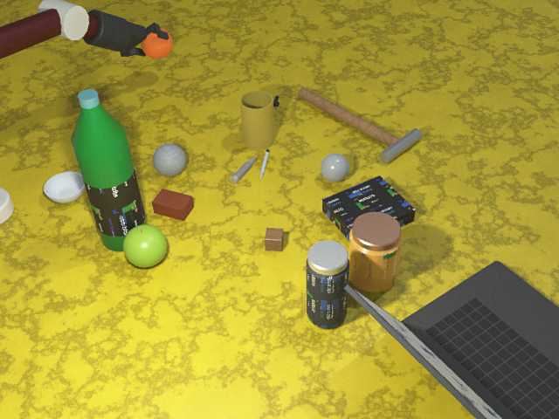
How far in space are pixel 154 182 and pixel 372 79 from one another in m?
0.586

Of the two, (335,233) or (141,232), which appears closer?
(141,232)

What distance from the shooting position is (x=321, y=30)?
181.1cm

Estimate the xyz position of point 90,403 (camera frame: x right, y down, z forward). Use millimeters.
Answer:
(-282, 290, 1032)

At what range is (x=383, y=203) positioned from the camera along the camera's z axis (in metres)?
1.278

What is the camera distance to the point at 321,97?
154.7cm

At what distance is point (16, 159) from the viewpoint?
1.461 metres

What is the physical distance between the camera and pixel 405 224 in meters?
1.279

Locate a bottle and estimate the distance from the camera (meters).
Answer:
(106, 171), 1.126 meters

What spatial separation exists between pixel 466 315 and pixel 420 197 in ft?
0.970

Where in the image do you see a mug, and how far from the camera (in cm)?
[258, 120], 140.3 cm

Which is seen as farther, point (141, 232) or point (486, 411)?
point (141, 232)

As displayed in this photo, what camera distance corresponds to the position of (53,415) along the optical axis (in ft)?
3.348

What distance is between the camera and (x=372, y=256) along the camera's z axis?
3.612ft

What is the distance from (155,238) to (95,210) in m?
0.116

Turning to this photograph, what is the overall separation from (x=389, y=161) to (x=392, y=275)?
0.327 m

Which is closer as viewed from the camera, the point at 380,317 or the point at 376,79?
the point at 380,317

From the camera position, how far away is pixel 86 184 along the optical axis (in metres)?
1.159

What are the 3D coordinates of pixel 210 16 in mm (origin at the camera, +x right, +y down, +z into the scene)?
(-187, -527, 1885)
